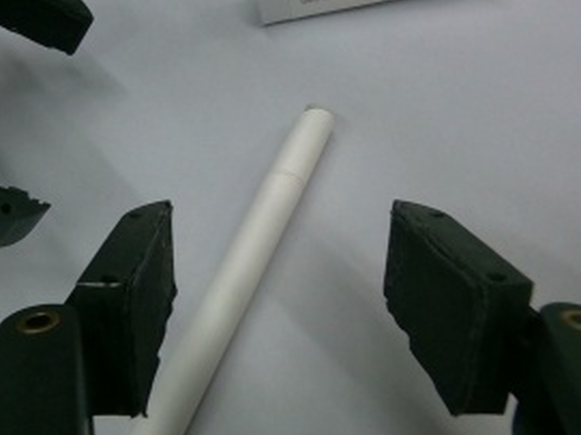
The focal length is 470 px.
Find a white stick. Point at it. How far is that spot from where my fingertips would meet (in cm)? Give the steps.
Where the fingertips would meet: at (277, 241), depth: about 11.2 cm
White stick: at (183, 380), depth: about 12.6 cm
Ahead = object depth - fingertip depth = 12.6 - 11.2 = 1.4 cm
Right of the fingertips: about -2.4 cm
Down from the fingertips: about 3.9 cm
Straight-line distance = sqrt(ahead^2 + right^2 + down^2) = sqrt(1.4^2 + (-2.4)^2 + 3.9^2) = 4.8 cm
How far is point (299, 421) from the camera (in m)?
0.12
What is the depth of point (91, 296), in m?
0.07
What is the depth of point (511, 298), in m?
0.07
